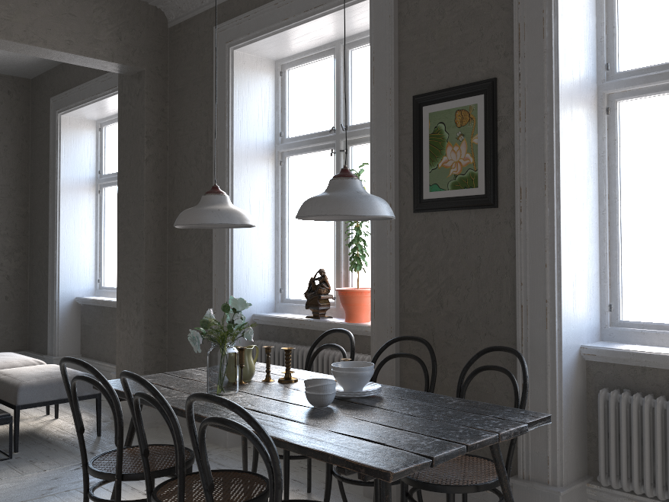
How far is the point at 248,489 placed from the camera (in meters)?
2.57

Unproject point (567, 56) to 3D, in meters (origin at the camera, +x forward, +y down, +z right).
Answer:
(2.96, -0.87, 1.04)

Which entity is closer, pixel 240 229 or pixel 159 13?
pixel 240 229

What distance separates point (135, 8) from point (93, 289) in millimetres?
3192

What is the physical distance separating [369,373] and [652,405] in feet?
3.90

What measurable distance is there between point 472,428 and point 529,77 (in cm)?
161

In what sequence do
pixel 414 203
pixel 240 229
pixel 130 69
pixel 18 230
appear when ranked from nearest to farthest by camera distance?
pixel 414 203 → pixel 240 229 → pixel 130 69 → pixel 18 230

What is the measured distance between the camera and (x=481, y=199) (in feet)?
10.5

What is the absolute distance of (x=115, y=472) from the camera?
2.80m

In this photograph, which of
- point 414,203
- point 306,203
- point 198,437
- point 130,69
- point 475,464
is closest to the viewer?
point 198,437

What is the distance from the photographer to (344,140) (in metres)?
4.49

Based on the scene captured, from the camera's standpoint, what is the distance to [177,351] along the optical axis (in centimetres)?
530

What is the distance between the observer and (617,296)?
10.2 ft

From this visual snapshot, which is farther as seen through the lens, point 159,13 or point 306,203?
point 159,13

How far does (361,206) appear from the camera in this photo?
7.86 ft

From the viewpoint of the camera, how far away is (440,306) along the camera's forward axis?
134 inches

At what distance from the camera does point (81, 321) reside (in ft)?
23.5

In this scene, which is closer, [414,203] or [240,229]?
[414,203]

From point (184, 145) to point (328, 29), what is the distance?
5.24 ft

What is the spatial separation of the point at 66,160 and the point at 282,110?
3.15 m

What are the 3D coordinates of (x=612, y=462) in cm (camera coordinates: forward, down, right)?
(284, 91, 119)

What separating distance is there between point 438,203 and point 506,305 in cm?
63

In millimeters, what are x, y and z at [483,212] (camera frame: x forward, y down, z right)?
(3205, -183, 716)
